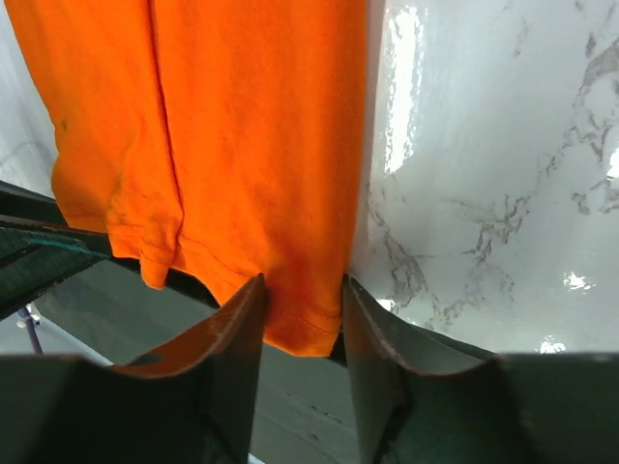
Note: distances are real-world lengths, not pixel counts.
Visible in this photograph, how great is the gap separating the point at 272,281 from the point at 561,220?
0.10 m

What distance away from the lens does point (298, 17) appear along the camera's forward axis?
0.365 feet

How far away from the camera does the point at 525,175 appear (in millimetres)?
102

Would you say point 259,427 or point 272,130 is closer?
point 272,130

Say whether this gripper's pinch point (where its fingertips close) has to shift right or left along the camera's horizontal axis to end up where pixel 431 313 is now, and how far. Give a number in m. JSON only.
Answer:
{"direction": "right", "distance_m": 0.047}

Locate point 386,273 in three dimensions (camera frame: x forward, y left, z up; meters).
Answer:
(0.140, -0.029, -0.015)

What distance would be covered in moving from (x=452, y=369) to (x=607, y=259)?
65 millimetres

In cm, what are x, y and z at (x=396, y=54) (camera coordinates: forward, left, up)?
(10.7, -2.5, 5.1)

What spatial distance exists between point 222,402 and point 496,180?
91 mm

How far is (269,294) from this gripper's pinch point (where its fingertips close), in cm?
1.6

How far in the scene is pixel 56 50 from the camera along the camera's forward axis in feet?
0.60

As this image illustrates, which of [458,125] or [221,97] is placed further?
[221,97]

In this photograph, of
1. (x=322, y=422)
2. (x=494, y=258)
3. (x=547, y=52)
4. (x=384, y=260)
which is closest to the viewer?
(x=547, y=52)

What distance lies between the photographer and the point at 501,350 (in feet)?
0.42

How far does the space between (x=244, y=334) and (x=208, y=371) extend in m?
0.03

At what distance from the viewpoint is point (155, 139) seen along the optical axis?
0.546ft

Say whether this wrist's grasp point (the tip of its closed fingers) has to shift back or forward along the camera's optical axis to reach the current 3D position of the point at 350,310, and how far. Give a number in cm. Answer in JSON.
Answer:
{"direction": "back", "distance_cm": 2.9}

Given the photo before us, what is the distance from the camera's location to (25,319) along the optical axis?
0.41 m

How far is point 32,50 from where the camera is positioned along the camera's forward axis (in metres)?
0.19

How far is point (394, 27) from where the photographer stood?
0.10m

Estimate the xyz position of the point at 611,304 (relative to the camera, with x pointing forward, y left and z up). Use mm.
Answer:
(103, -84, -20)

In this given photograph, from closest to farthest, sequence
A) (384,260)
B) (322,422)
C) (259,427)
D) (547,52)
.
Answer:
1. (547,52)
2. (384,260)
3. (322,422)
4. (259,427)

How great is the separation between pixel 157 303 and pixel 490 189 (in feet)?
0.69

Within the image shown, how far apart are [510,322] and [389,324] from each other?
53 mm

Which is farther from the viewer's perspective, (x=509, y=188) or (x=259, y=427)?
(x=259, y=427)

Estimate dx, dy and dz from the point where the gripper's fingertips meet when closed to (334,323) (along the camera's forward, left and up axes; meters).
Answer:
(0.001, -0.012, -0.015)

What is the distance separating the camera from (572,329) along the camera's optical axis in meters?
0.11
